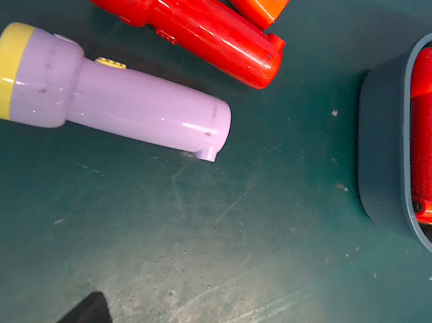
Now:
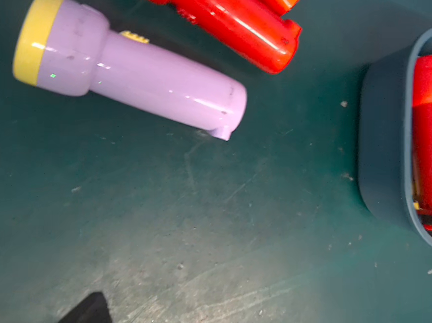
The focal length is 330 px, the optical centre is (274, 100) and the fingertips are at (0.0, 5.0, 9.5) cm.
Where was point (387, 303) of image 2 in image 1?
[389, 313]
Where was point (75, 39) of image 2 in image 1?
[46, 71]
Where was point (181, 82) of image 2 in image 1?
[162, 106]
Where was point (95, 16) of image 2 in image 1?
[67, 45]
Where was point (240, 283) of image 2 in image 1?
[234, 305]
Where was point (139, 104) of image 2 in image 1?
[119, 131]
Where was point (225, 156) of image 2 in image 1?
[214, 176]
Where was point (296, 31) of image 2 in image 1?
[280, 44]
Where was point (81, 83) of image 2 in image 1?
[57, 114]
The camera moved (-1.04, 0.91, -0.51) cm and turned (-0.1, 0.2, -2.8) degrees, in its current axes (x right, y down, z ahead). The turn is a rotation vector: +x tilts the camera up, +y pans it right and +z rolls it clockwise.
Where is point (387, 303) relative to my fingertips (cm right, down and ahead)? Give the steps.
Match in image 1: (389, 313)
Lens distortion: small
Without the rotation = (389, 313) rotated by (0.1, -0.2, 2.8) degrees = (377, 317)
Parallax in y = 317 - 303 = 14 px
Pixels from centre = 317 - 100 = 217 px
Depth = (focal length × move down - pixels from centre × move ahead) / parallax = (330 × 0.91 - 217 × (-0.51)) / 14 = (300.3 - (-110.67)) / 14 = 410.97 / 14 = 29.4 cm
Right of the camera ≈ 10.1 cm
Down from the camera ≈ 16.9 cm
From the fingertips = (right, down, depth) - fingertips = (10.1, 16.9, 29.4) - (0.0, 5.0, 9.5) = (10.1, 11.9, 19.9) cm
Is that point where the fingertips would close? no
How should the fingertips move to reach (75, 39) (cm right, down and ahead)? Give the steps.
Match in image 1: (46, 71)
Lens distortion: small
Without the rotation = (46, 71) rotated by (0.1, -0.2, 2.8) degrees = (46, 59)
Parallax in x = 46 - 75 = -29 px
Pixels from centre = 46 - 274 = -228 px
Depth = (focal length × move right - pixels from centre × move ahead) / parallax = (330 × (-1.04) - (-228) × (-0.51)) / (-29) = (-343.2 - 116.28) / (-29) = -459.48 / (-29) = 15.8 cm
Right of the camera = (x - centre x) × depth / focal length = (75 - 274) × 15.8 / 330 = -9.5 cm
Down from the camera = (y - centre y) × depth / focal length = (39 - 100) × 15.8 / 330 = -2.9 cm
From the fingertips = (right, down, depth) - fingertips = (-9.5, -2.9, 15.8) - (0.0, 5.0, 9.5) = (-9.5, -7.9, 6.3) cm
Is that point where the fingertips would close? no
